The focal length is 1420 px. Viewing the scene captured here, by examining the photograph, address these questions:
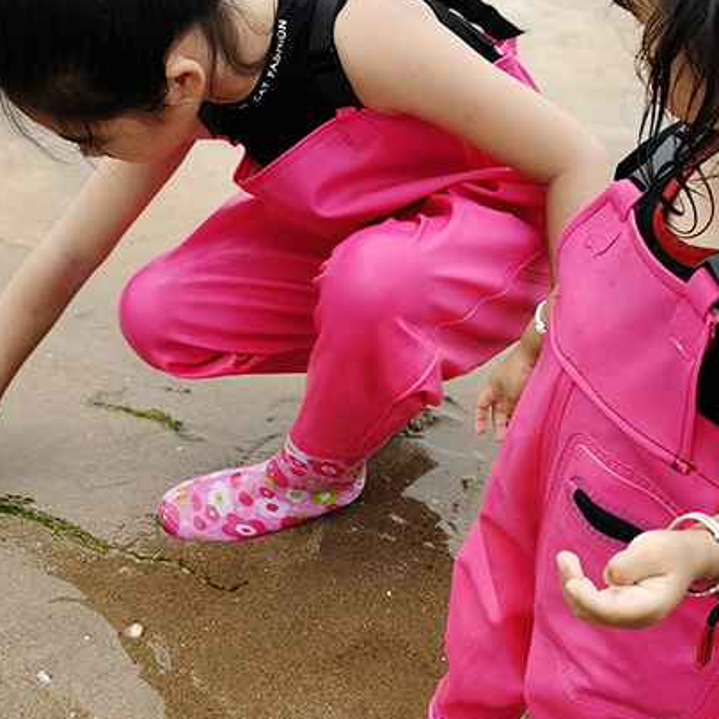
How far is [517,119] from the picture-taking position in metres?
1.84

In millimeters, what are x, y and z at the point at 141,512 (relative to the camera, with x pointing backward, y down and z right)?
(-2184, 233, -332)

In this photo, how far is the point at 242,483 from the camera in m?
2.15

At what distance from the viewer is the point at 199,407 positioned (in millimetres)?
2453

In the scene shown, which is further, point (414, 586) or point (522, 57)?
point (522, 57)

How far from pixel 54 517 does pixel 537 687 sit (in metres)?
0.95

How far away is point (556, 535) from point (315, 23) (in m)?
0.80

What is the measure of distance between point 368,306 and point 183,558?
500mm

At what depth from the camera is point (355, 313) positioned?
1.89 metres

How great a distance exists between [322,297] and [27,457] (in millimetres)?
628

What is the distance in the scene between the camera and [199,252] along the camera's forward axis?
2.18 metres

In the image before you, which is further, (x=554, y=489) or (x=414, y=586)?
(x=414, y=586)

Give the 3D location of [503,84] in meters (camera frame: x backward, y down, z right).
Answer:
(-1.83, -0.36, 0.19)

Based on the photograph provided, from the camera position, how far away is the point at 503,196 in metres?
2.02

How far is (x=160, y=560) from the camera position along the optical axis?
6.86 ft

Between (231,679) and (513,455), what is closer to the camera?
(513,455)

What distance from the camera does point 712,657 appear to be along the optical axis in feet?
4.54

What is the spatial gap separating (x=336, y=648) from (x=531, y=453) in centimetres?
62

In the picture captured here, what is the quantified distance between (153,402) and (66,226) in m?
0.43

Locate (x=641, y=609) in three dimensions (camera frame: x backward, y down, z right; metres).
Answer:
(-1.10, 0.19, 0.22)

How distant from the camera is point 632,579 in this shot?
1125 millimetres

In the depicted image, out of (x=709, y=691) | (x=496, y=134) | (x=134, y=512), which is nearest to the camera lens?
(x=709, y=691)

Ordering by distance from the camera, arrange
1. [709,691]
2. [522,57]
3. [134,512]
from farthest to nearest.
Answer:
[522,57], [134,512], [709,691]
